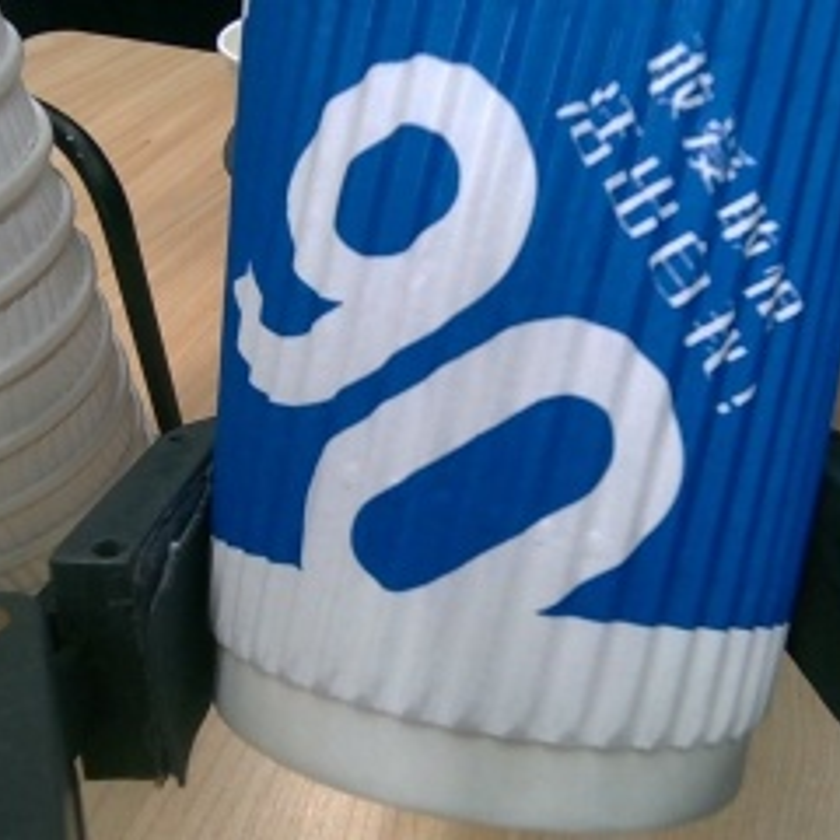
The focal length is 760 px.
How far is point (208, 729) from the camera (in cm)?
19.5
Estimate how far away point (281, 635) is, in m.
0.07
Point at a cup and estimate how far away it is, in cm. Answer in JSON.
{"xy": [547, 187], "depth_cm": 5.6}
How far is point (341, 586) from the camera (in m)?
0.06
